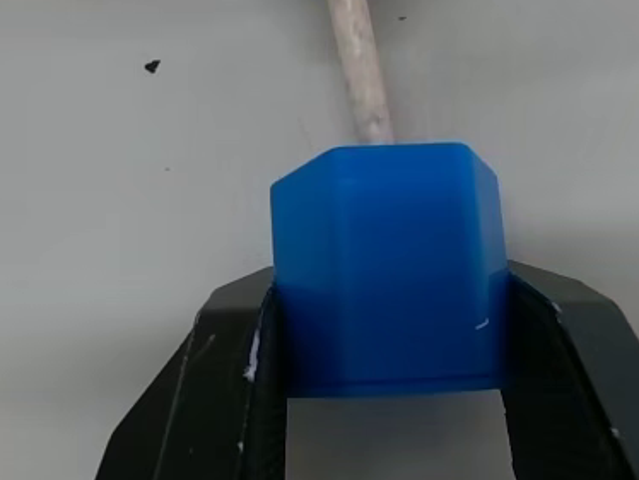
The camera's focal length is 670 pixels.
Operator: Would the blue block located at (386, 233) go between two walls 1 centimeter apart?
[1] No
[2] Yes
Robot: [1]
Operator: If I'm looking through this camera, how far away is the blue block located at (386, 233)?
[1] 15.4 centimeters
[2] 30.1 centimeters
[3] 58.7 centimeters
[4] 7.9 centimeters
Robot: [4]
